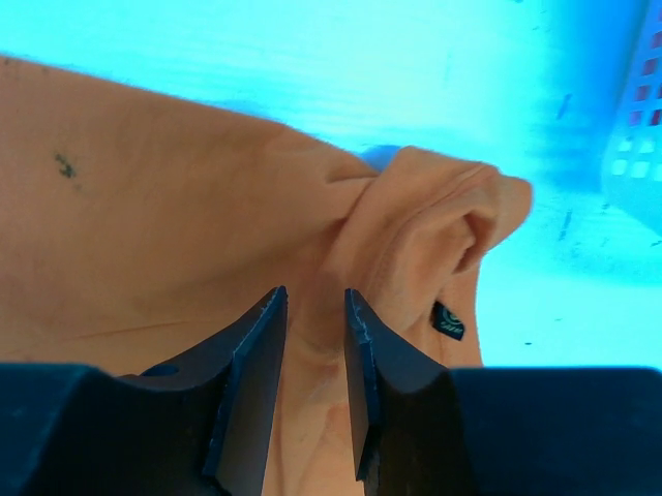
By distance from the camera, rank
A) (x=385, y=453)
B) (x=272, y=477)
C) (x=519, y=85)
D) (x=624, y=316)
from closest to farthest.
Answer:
(x=385, y=453) → (x=519, y=85) → (x=272, y=477) → (x=624, y=316)

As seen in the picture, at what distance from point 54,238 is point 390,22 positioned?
0.534 feet

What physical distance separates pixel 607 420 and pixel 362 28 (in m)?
0.168

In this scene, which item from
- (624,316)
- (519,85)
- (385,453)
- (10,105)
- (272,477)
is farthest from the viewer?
(624,316)

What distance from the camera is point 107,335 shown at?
6.93 inches

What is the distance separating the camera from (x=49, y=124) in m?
0.151

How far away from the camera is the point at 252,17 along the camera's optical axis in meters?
0.154

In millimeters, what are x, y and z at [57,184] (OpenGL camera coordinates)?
(-108, 27, -157)

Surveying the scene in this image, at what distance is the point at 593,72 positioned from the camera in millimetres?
188

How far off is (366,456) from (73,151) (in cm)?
15.4

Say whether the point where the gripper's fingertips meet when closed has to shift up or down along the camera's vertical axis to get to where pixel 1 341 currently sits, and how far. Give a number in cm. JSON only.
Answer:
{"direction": "down", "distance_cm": 2.0}

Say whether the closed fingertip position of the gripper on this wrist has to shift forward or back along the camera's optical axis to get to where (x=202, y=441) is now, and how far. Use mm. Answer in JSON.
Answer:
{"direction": "back", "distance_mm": 92}

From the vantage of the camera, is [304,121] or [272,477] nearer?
[304,121]

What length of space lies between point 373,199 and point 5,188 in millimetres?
143

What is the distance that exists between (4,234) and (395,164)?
15.7 cm

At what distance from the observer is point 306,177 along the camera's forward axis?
164 millimetres

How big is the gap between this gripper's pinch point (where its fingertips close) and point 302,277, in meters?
0.029

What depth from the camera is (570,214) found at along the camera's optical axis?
20.9 cm

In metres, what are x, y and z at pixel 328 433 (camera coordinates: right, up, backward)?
(-0.002, -0.093, -0.209)

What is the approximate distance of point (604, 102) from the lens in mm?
194

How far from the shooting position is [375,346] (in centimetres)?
9.2

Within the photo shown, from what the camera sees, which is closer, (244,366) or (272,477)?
(244,366)

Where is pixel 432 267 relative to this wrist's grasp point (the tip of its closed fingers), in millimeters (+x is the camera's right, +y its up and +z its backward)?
(46, 11, -10)

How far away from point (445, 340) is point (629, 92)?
0.467 ft

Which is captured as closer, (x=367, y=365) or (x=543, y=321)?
(x=367, y=365)

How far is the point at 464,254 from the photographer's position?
0.166m

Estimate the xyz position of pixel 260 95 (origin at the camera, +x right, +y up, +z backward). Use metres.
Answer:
(-0.029, 0.064, -0.163)
